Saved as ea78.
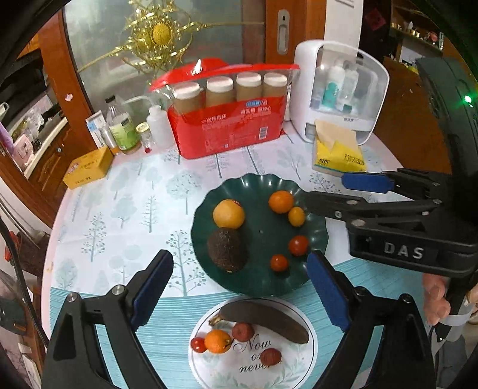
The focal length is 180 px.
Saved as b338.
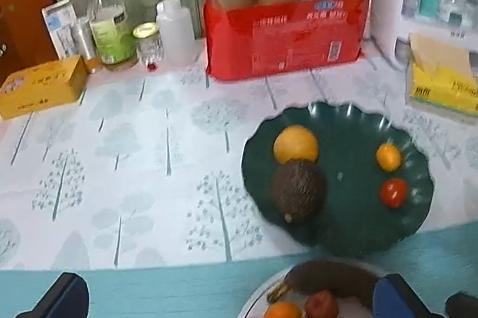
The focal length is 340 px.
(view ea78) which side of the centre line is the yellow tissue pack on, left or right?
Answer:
Right.
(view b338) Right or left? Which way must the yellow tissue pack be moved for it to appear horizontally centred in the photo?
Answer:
Left.
